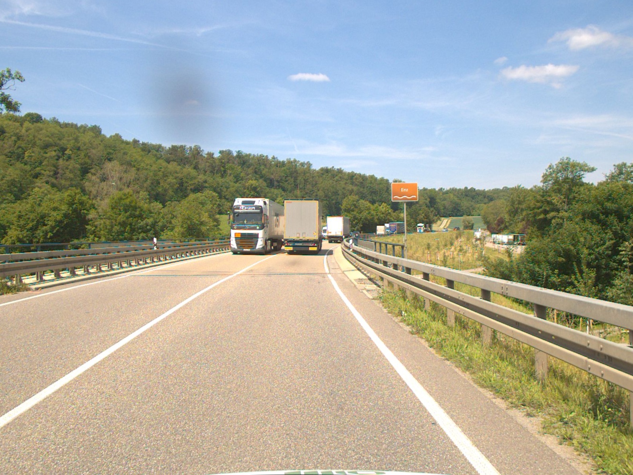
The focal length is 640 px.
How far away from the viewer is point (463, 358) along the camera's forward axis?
7.87 metres

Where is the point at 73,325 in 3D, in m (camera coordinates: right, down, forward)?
(-4.00, 1.38, 10.44)

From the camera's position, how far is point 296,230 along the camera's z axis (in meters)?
46.0

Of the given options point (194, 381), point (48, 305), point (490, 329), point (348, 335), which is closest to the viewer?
point (194, 381)

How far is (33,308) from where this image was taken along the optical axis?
41.1 feet

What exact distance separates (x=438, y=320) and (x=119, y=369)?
5797 mm

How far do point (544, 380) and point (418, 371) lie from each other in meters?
1.35

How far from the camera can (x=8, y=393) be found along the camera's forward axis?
5.92 metres

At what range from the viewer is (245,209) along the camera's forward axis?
4645 cm

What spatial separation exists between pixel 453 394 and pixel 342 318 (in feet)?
17.8

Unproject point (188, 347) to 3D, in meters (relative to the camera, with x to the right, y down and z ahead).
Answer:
(-1.70, 1.40, 8.49)

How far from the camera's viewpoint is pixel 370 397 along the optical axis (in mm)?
6150

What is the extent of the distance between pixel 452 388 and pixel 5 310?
30.8 ft

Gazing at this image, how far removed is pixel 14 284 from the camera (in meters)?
16.1

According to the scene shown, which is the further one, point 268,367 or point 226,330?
point 226,330

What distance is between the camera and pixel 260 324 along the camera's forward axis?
1075cm

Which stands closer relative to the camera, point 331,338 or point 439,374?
point 439,374

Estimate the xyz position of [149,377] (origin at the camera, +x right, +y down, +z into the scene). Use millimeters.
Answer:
(-1771, 1417, 6753)

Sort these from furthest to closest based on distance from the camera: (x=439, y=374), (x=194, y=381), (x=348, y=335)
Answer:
1. (x=348, y=335)
2. (x=439, y=374)
3. (x=194, y=381)

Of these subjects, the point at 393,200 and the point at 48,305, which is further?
the point at 393,200

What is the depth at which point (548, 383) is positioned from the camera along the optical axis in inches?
254

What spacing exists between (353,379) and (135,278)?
1557 centimetres

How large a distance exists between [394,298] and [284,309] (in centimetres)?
305
